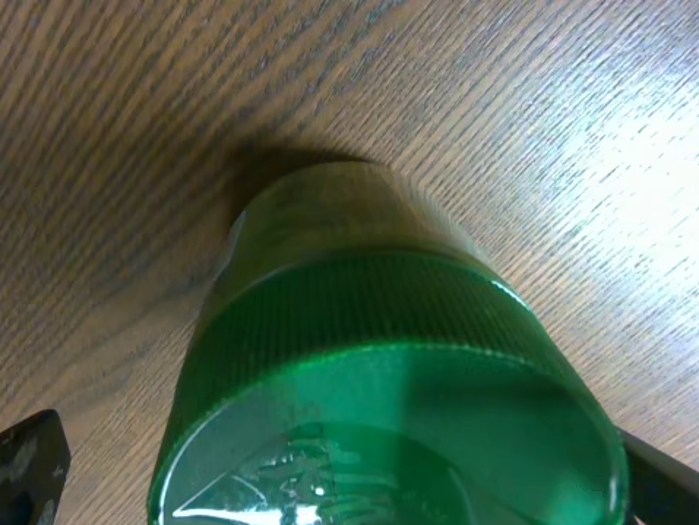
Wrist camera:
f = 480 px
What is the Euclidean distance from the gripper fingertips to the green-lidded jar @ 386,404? 45 millimeters
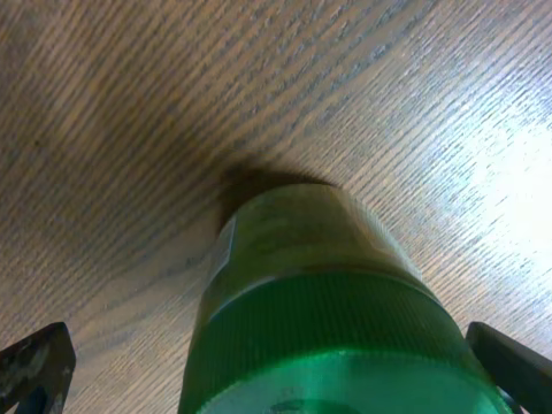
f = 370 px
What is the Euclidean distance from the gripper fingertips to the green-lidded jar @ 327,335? 39 millimeters
